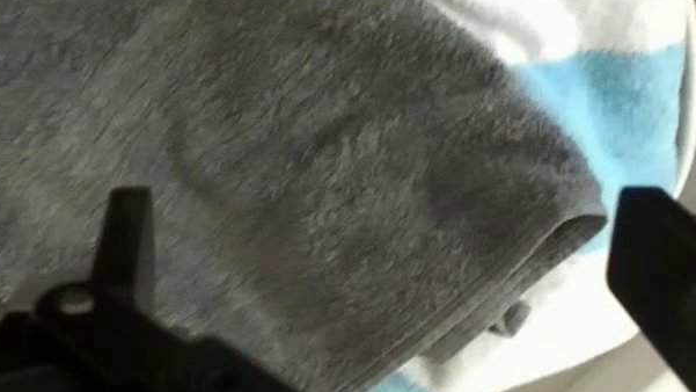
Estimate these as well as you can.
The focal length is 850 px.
* **camera depth of point x=217, y=389:** 0.090 metres.
* **point x=504, y=169 distance to camera:** 0.399 metres.
* **point x=13, y=368 distance from lens:** 0.108 metres.
* **point x=151, y=124 distance from viewpoint:** 0.421 metres.
